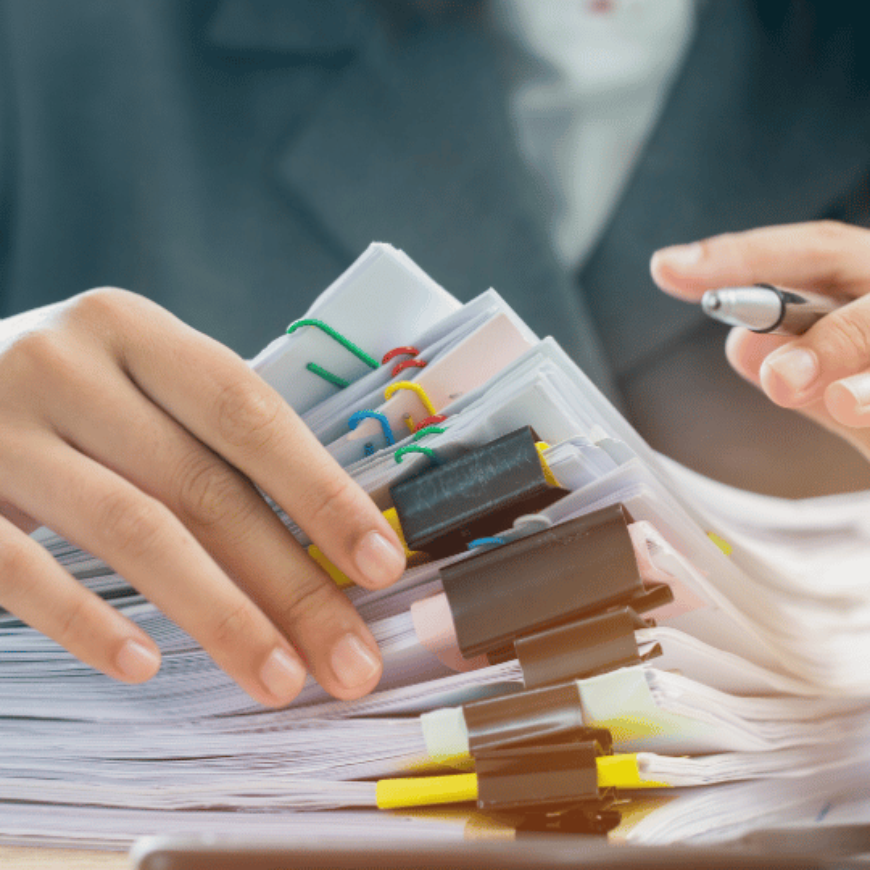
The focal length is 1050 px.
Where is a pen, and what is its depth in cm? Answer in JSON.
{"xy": [769, 308], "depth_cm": 27.9}
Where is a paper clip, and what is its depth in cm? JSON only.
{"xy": [335, 339], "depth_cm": 25.9}
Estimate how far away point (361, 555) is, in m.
0.234
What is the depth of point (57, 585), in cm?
25.3
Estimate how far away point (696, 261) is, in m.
0.366
